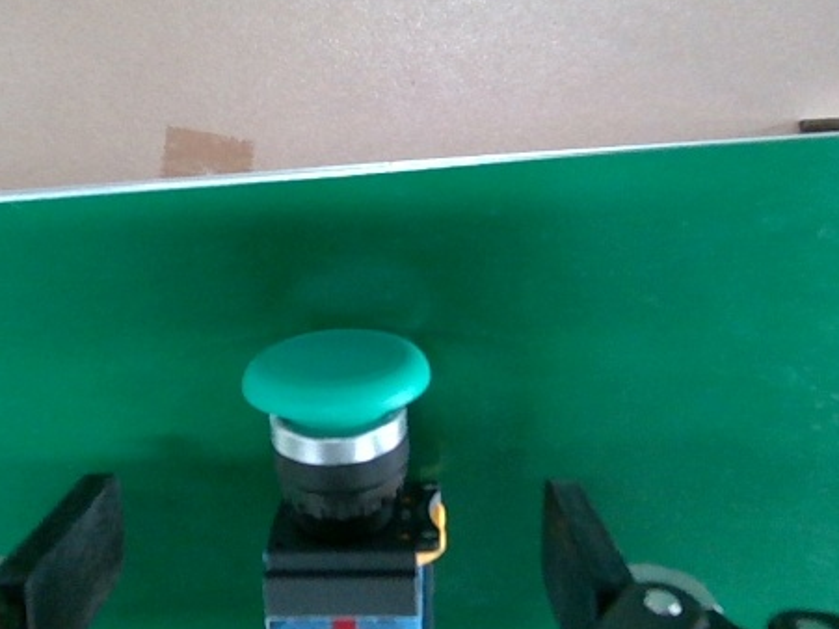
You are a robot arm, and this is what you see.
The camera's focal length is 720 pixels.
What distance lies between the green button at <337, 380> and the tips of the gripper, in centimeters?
approximately 3.5 cm
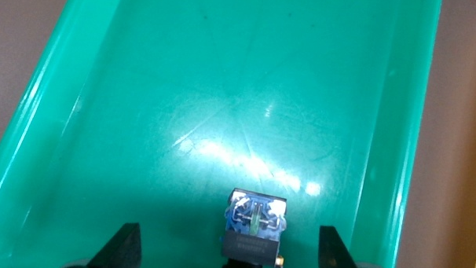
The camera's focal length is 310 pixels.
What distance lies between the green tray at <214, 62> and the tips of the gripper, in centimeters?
approximately 12.5 cm
